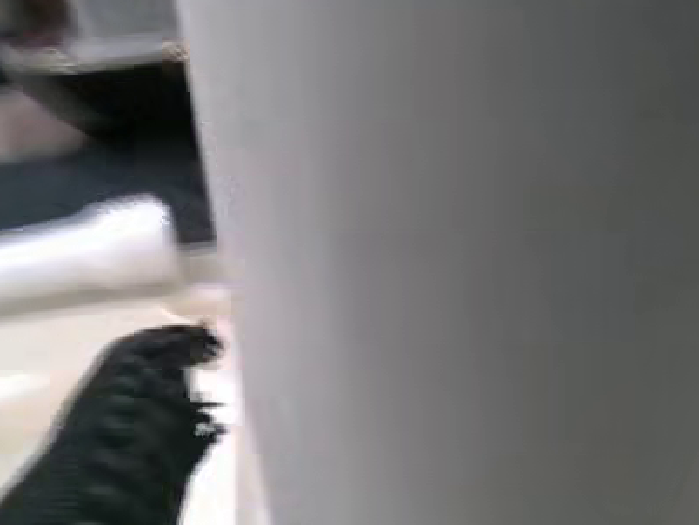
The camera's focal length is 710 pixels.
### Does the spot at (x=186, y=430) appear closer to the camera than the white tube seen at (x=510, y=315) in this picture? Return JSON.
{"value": false}

